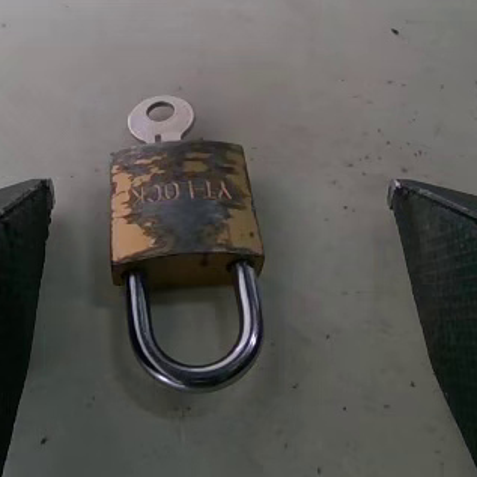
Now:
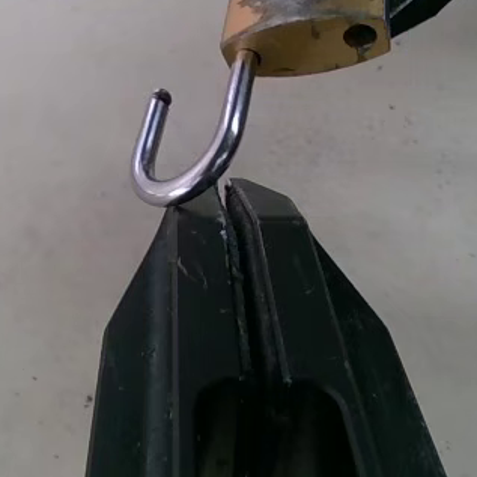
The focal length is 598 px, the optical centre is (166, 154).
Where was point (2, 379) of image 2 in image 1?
out of view
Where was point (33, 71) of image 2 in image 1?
out of view
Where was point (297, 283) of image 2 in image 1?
on the gripper
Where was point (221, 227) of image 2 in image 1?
on the gripper
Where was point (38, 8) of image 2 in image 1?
out of view
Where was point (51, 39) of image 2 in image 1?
out of view
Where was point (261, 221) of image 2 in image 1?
on the gripper
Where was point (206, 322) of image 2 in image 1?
on the gripper
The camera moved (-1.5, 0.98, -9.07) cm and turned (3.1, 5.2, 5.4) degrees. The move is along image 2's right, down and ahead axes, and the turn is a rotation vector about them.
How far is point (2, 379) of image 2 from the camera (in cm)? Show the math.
Match in image 1: out of view, so can't triangulate
Depth ≈ 15.0 cm
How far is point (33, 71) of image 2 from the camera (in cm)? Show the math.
Match in image 1: out of view, so can't triangulate
Depth ≈ 23.3 cm
